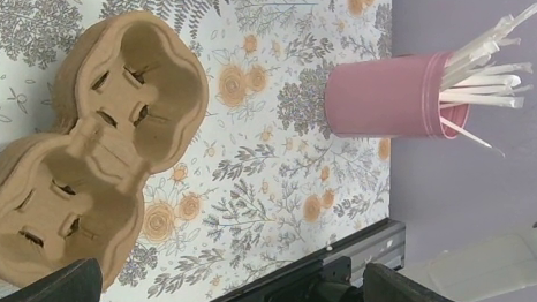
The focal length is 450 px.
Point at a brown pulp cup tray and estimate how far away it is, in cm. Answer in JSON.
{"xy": [57, 202], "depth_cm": 33.9}
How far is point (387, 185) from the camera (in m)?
0.786
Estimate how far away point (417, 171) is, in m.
0.800
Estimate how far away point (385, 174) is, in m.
0.778
